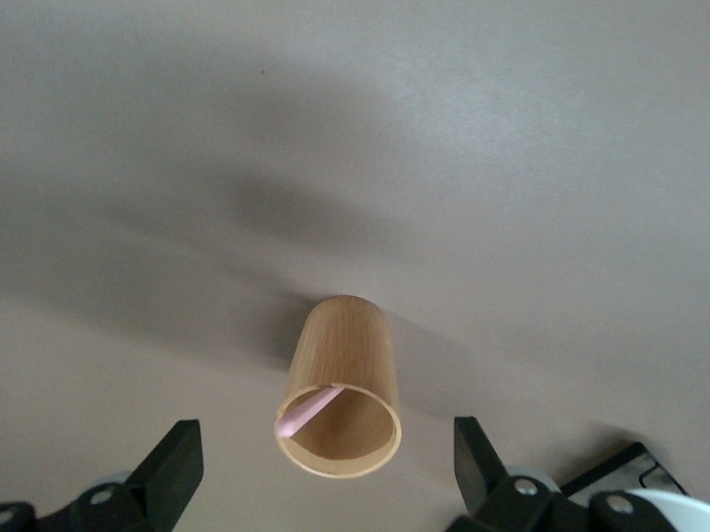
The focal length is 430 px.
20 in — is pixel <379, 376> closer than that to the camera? yes
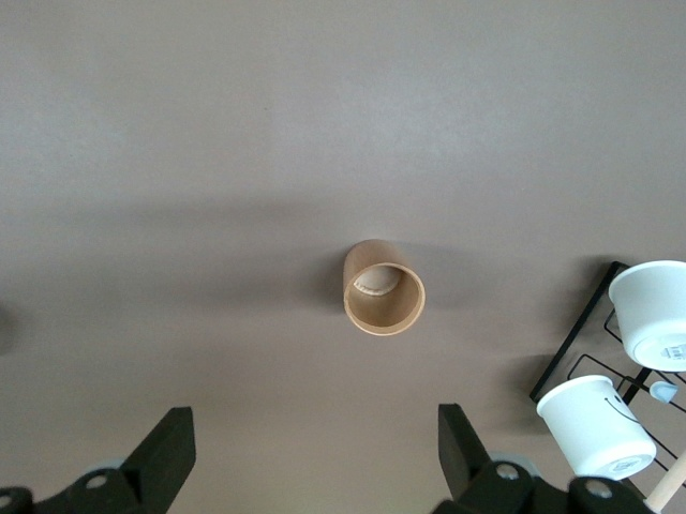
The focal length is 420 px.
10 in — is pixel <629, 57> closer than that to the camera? no
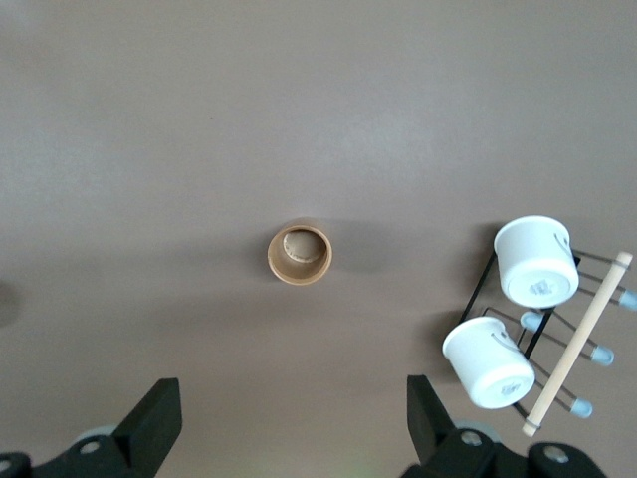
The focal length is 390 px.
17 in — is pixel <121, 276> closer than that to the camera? no
